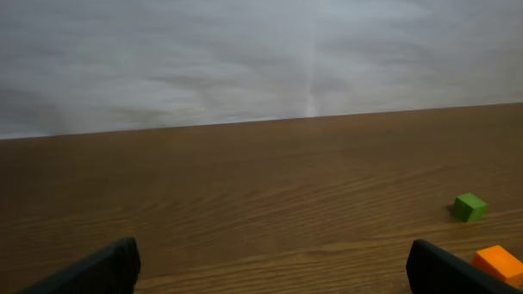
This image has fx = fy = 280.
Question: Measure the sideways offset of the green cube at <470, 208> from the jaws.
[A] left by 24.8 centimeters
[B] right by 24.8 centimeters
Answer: B

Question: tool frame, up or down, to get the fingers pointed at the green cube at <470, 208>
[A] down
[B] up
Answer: A

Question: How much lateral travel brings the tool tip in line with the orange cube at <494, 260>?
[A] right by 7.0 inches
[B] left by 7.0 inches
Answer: A

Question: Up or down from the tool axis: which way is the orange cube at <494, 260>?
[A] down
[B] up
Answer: A

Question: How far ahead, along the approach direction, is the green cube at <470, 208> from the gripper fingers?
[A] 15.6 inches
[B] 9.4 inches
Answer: B

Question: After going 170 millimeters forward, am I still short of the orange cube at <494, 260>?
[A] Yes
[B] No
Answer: B

